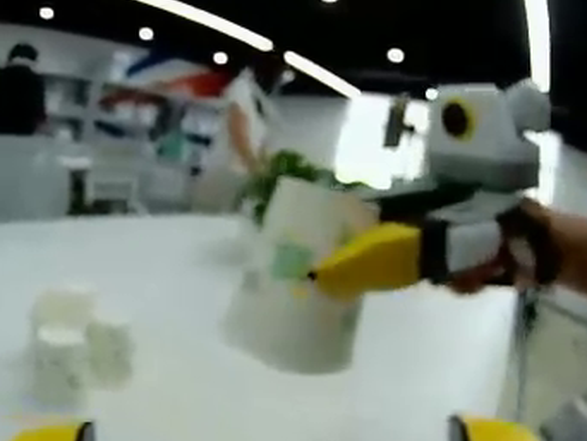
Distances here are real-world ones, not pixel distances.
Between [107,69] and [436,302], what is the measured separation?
5.376m

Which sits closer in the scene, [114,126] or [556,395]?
[556,395]

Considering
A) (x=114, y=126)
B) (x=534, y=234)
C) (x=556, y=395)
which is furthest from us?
(x=114, y=126)

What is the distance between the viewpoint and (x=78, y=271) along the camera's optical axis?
0.641 m

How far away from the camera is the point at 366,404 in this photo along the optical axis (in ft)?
1.458

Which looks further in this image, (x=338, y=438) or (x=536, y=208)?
(x=338, y=438)

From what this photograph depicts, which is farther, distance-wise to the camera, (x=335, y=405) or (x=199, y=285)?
(x=199, y=285)

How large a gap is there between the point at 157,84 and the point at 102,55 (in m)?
1.064

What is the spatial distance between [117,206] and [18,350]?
264.7 centimetres

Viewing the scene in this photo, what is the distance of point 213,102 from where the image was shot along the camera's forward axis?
6.167m

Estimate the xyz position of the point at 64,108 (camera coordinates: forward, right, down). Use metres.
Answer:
(4.173, -3.079, -1.650)

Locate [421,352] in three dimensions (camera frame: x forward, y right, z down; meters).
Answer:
(0.642, 0.251, 0.246)

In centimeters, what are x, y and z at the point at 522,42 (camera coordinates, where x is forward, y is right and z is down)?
(293.7, 240.2, -192.5)

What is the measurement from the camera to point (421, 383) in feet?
1.720

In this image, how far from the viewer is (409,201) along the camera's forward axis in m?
0.238

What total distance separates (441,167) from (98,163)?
2.933 metres

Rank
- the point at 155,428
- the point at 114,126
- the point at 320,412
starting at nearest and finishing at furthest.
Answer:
the point at 155,428
the point at 320,412
the point at 114,126

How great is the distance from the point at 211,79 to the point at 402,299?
604.7cm

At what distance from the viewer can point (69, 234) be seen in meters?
0.860

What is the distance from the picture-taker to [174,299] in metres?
0.633

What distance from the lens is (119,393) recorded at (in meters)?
0.348

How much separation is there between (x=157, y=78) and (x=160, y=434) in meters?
5.919

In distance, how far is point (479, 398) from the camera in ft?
1.643
